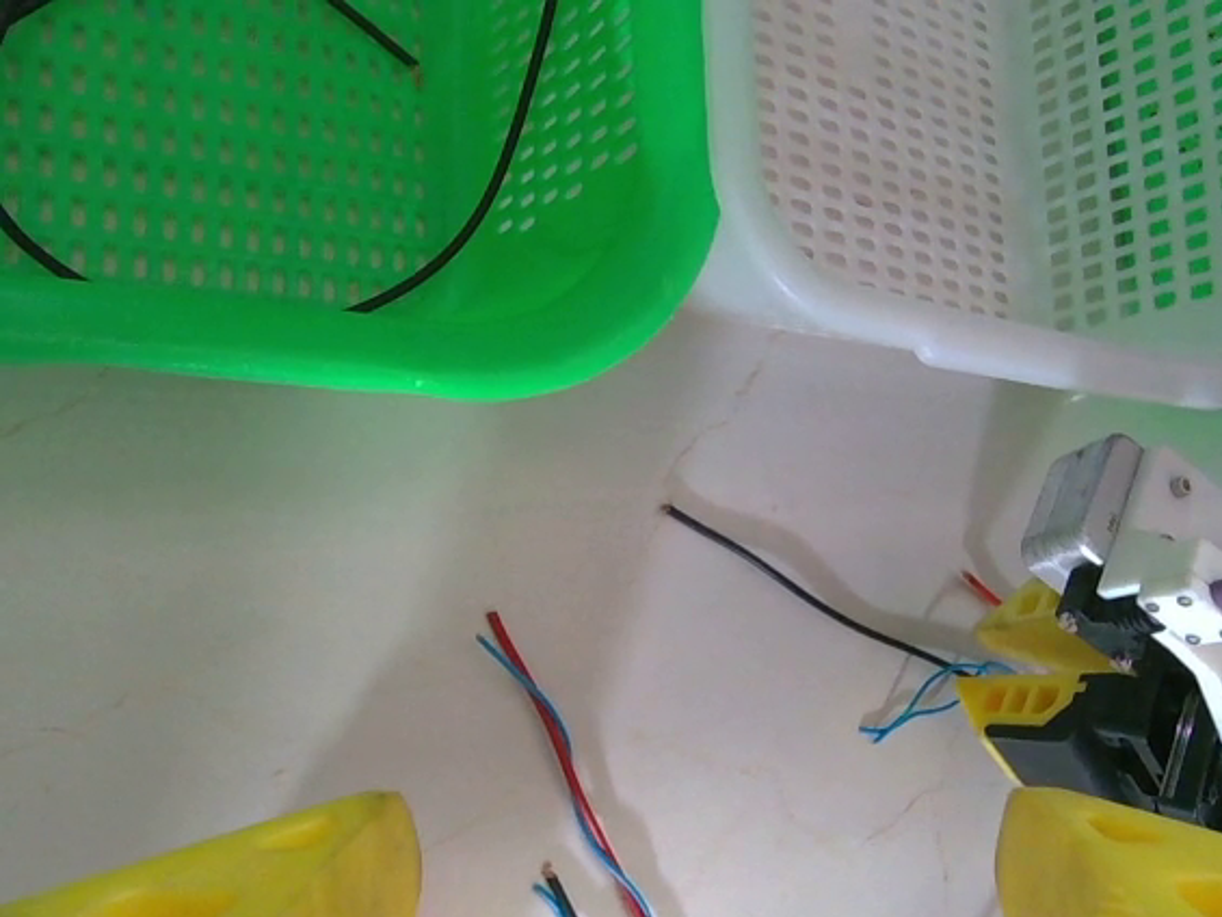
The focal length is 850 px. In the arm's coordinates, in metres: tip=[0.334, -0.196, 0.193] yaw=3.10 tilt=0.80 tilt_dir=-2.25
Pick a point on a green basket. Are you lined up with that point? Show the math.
Green basket: pixel (238, 163)
Spot straight below the gripper: (389, 729)
Error right in the image ≈ -0.050 m
Error up in the image ≈ 0.157 m
Image right, in the arm's axes = (cos(yaw), sin(yaw)) = (cos(3.10), sin(3.10)) = (-0.999, 0.042)
Image up, in the arm's axes = (-sin(yaw), cos(yaw)) = (-0.042, -0.999)
Move = error right * image right + error up * image up = -0.050 * (-0.999, 0.042) + 0.157 * (-0.042, -0.999) = (0.043, -0.159) m
New position = tip + move = (0.334, -0.196) + (0.043, -0.159) = (0.377, -0.355) m
Distance to move = sqrt(0.043^2 + (-0.159)^2) = 0.165 m
Lined up (within 0.02 m)? 0.165 >= 0.02, so no
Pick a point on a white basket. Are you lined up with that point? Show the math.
White basket: pixel (1045, 193)
Spot straight below the gripper: (389, 729)
Error right in the image ≈ 0.272 m
Error up in the image ≈ 0.227 m
Image right, in the arm's axes = (cos(yaw), sin(yaw)) = (cos(3.10), sin(3.10)) = (-0.999, 0.042)
Image up, in the arm's axes = (-sin(yaw), cos(yaw)) = (-0.042, -0.999)
Move = error right * image right + error up * image up = 0.272 * (-0.999, 0.042) + 0.227 * (-0.042, -0.999) = (-0.281, -0.215) m
New position = tip + move = (0.334, -0.196) + (-0.281, -0.215) = (0.053, -0.411) m
Distance to move = sqrt((-0.281)^2 + (-0.215)^2) = 0.354 m
Lined up (within 0.02 m)? 0.354 >= 0.02, so no
